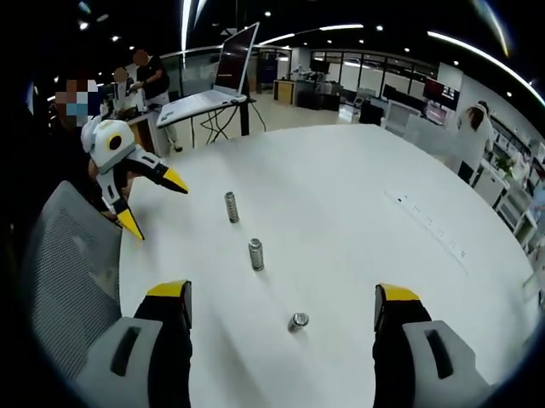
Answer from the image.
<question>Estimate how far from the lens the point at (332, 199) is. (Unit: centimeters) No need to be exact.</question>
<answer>36 cm</answer>
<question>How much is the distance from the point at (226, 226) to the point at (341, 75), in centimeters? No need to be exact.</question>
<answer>647 cm</answer>
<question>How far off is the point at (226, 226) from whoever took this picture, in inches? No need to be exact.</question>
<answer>11 in</answer>
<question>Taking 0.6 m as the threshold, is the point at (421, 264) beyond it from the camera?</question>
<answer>No</answer>
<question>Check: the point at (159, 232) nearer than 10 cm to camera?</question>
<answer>No</answer>
